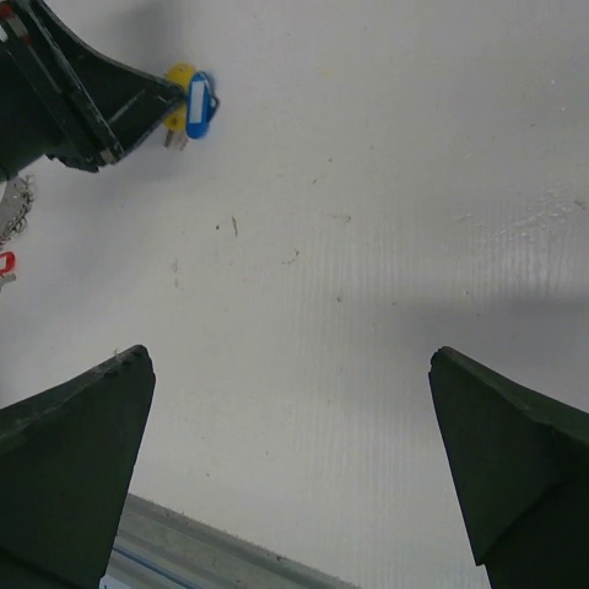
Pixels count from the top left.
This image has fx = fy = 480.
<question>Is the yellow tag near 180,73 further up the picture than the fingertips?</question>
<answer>Yes.</answer>
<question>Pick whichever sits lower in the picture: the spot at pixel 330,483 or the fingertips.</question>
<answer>In the picture, the spot at pixel 330,483 appears lower than the fingertips.</answer>
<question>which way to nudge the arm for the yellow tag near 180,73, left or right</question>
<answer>In the photo, the yellow tag near 180,73 is found to the left of the gripper.</answer>
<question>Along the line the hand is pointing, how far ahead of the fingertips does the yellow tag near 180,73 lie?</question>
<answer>The approach depth from the fingertips to the yellow tag near 180,73 is about 28.0 cm.</answer>
